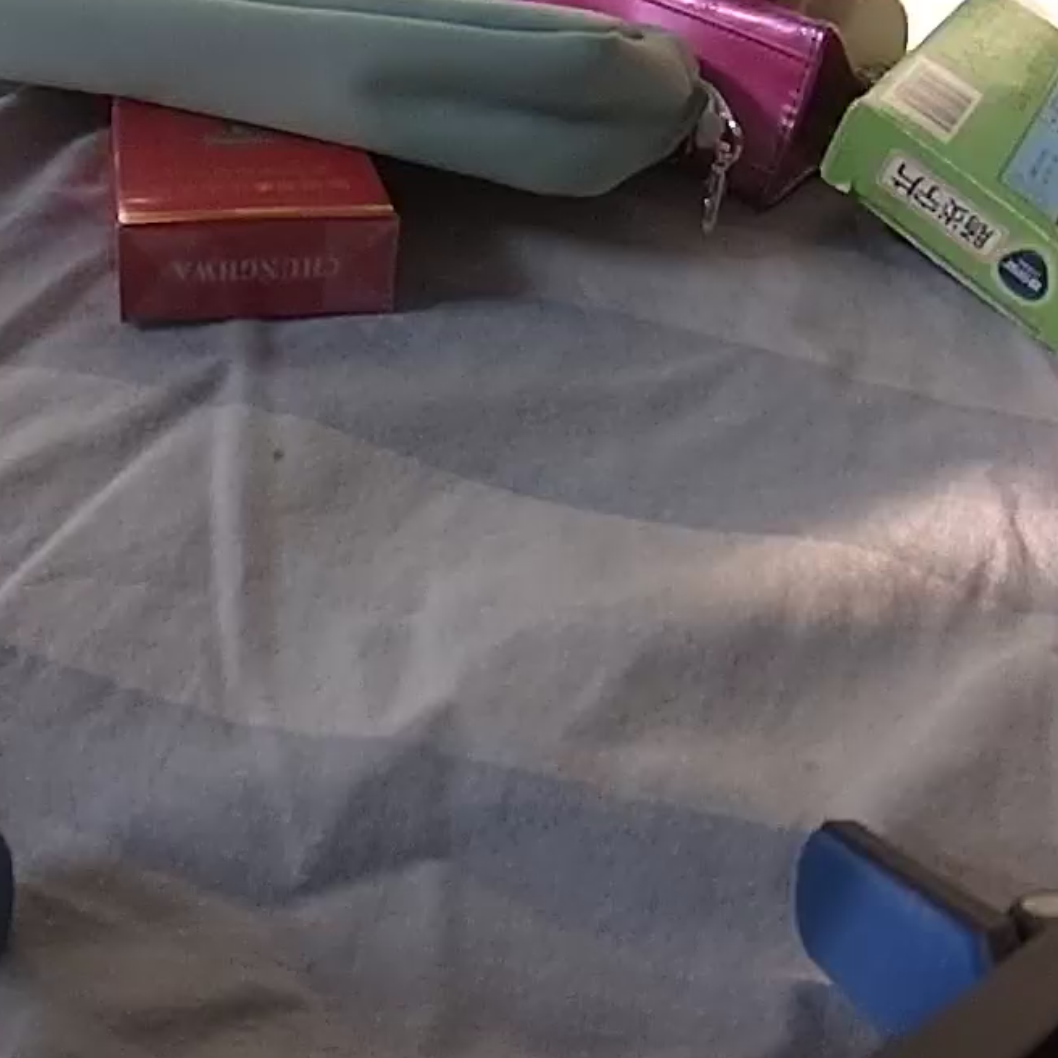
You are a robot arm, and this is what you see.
A card covers exactly one half of the image, left or right. Which half must it be if the magenta wallet is hidden?
Right

Would tapping the green carton near (997, 142) from the left move it closer to the middle of the image?
No

